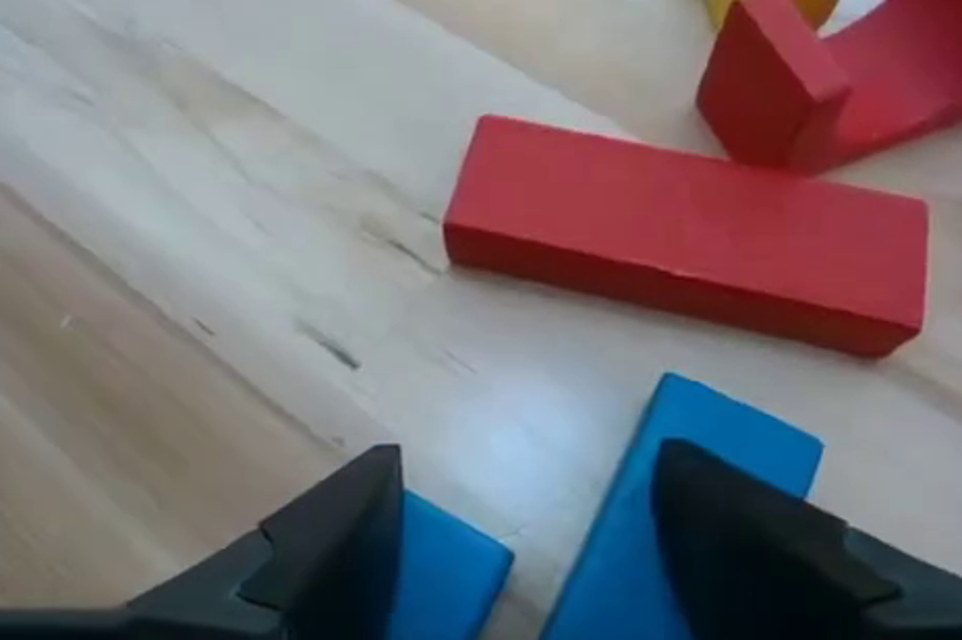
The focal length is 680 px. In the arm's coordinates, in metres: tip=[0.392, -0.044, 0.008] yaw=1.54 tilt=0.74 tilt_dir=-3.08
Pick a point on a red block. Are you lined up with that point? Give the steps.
Red block: pixel (687, 208)
Going straight down, the gripper lands at: (534, 495)
Offset right in the image ≈ 0.030 m
Offset up in the image ≈ 0.053 m
Image right, in the arm's axes = (cos(yaw), sin(yaw)) = (cos(1.54), sin(1.54)) = (0.031, 1.000)
Image up, in the arm's axes = (-sin(yaw), cos(yaw)) = (-1.000, 0.031)
Move = offset right × image right + offset up × image up = 0.030 × (0.031, 1.000) + 0.053 × (-1.000, 0.031) = (-0.052, 0.032) m
New position = tip + move = (0.392, -0.044) + (-0.052, 0.032) = (0.340, -0.012) m
Distance to move = √((-0.052)² + 0.032²) = 0.061 m
Lined up (within 0.02 m)? 0.061 ≥ 0.02, so no
